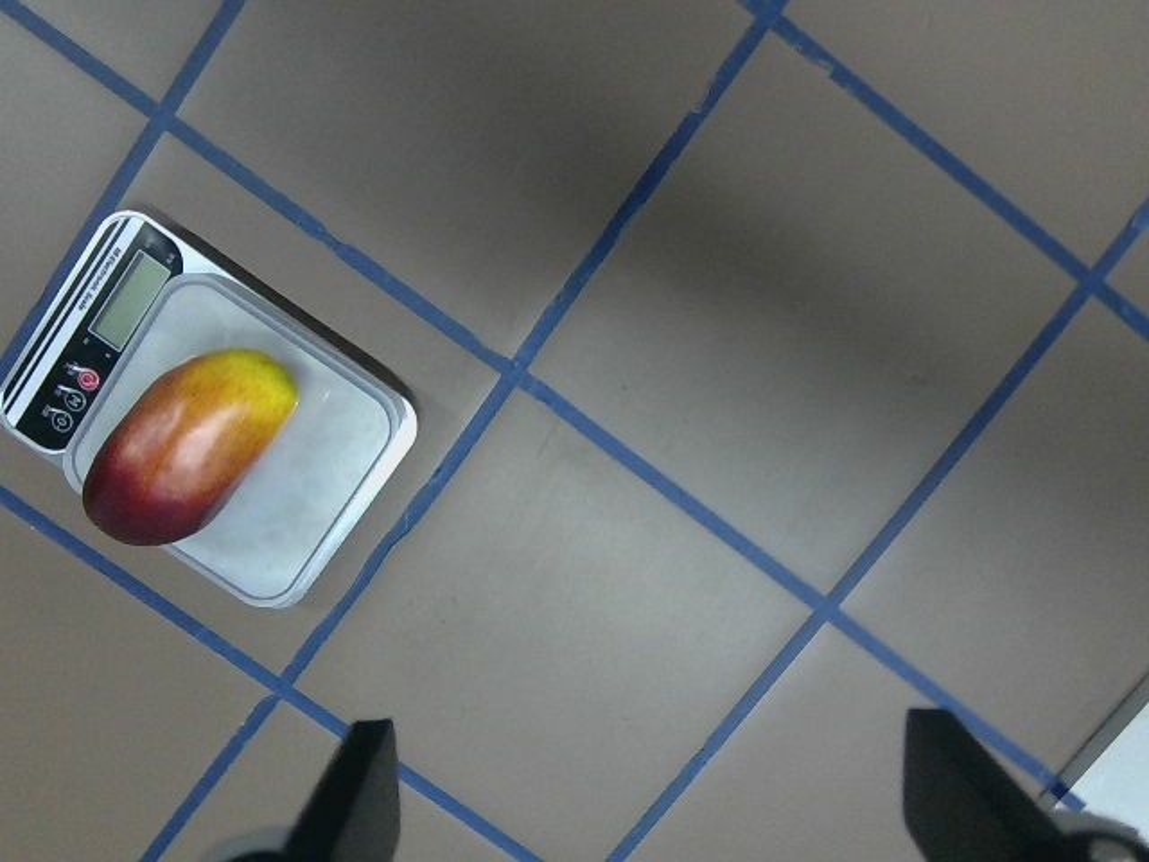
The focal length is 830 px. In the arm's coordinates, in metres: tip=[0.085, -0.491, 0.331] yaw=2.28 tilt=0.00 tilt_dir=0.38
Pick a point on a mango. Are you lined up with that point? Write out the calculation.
Mango: at (176, 457)
Spot straight below the gripper: (605, 466)
Gap right in the image: about -0.209 m
Gap up in the image: about 0.022 m
Image right, in the arm's axes = (cos(yaw), sin(yaw)) = (cos(2.28), sin(2.28)) = (-0.651, 0.759)
Image up, in the arm's axes = (-sin(yaw), cos(yaw)) = (-0.759, -0.651)
Move = gap right * image right + gap up * image up = -0.209 * (-0.651, 0.759) + 0.022 * (-0.759, -0.651) = (0.119, -0.173) m
Goal = tip + move = (0.085, -0.491) + (0.119, -0.173) = (0.204, -0.664) m
Length of the move = sqrt(0.119^2 + (-0.173)^2) = 0.210 m
Lined up (within 0.02 m)? 0.210 >= 0.02, so no
